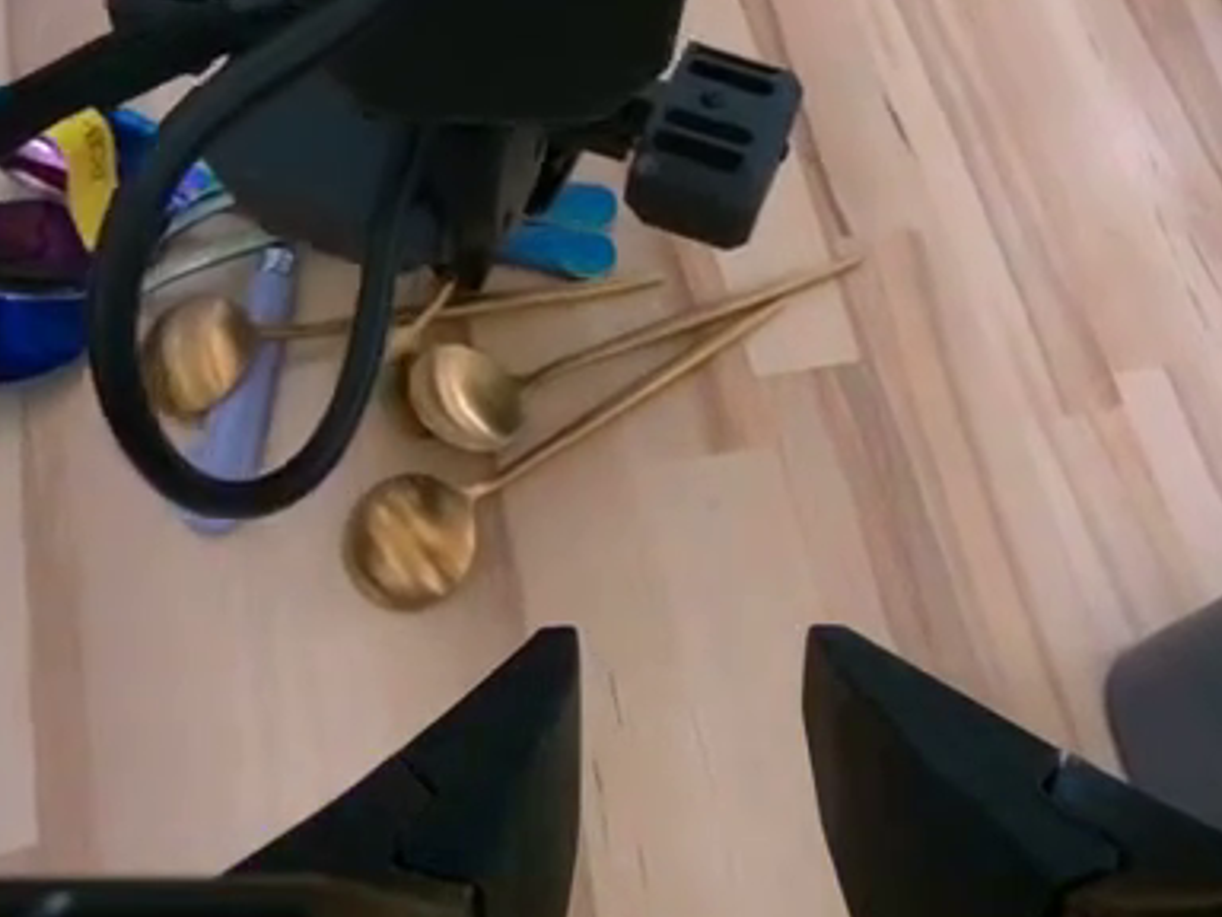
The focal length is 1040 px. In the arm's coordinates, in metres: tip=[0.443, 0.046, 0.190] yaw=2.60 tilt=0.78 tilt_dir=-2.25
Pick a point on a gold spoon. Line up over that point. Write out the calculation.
Gold spoon: pixel (408, 539)
Spot straight below the gripper: (550, 836)
Offset right in the image ≈ -0.045 m
Offset up in the image ≈ 0.081 m
Image right, in the arm's axes = (cos(yaw), sin(yaw)) = (cos(2.60), sin(2.60)) = (-0.857, 0.516)
Image up, in the arm's axes = (-sin(yaw), cos(yaw)) = (-0.516, -0.857)
Move = offset right × image right + offset up × image up = -0.045 × (-0.857, 0.516) + 0.081 × (-0.516, -0.857) = (-0.003, -0.093) m
New position = tip + move = (0.443, 0.046) + (-0.003, -0.093) = (0.440, -0.047) m
Length of the move = √((-0.003)² + (-0.093)²) = 0.093 m
Lined up before the move (within 0.02 m)? 0.093 ≥ 0.02, so no
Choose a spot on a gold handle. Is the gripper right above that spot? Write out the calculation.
Gold handle: pixel (650, 386)
Spot straight below the gripper: (550, 836)
Offset right in the image ≈ 0.028 m
Offset up in the image ≈ 0.143 m
Image right, in the arm's axes = (cos(yaw), sin(yaw)) = (cos(2.60), sin(2.60)) = (-0.857, 0.516)
Image up, in the arm's axes = (-sin(yaw), cos(yaw)) = (-0.516, -0.857)
Move = offset right × image right + offset up × image up = 0.028 × (-0.857, 0.516) + 0.143 × (-0.516, -0.857) = (-0.098, -0.108) m
New position = tip + move = (0.443, 0.046) + (-0.098, -0.108) = (0.345, -0.062) m
Length of the move = √((-0.098)² + (-0.108)²) = 0.146 m
Lined up (within 0.02 m)? 0.146 ≥ 0.02, so no
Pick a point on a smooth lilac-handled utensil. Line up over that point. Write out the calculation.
Smooth lilac-handled utensil: pixel (246, 412)
Spot straight below the gripper: (550, 836)
Offset right in the image ≈ -0.098 m
Offset up in the image ≈ 0.120 m
Image right, in the arm's axes = (cos(yaw), sin(yaw)) = (cos(2.60), sin(2.60)) = (-0.857, 0.516)
Image up, in the arm's axes = (-sin(yaw), cos(yaw)) = (-0.516, -0.857)
Move = offset right × image right + offset up × image up = -0.098 × (-0.857, 0.516) + 0.120 × (-0.516, -0.857) = (0.022, -0.153) m
New position = tip + move = (0.443, 0.046) + (0.022, -0.153) = (0.465, -0.107) m
Length of the move = √(0.022² + (-0.153)²) = 0.155 m
Lined up before the move (within 0.02 m)? 0.155 ≥ 0.02, so no
